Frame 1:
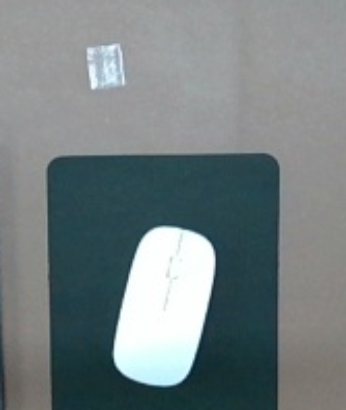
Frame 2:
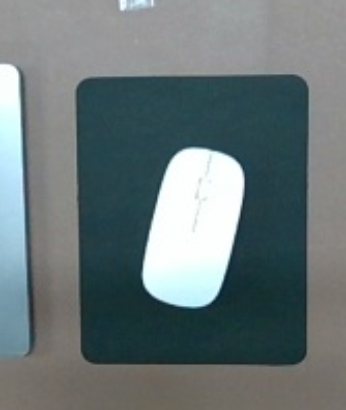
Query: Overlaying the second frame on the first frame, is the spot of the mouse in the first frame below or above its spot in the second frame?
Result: Below.
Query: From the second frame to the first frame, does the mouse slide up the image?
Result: No.
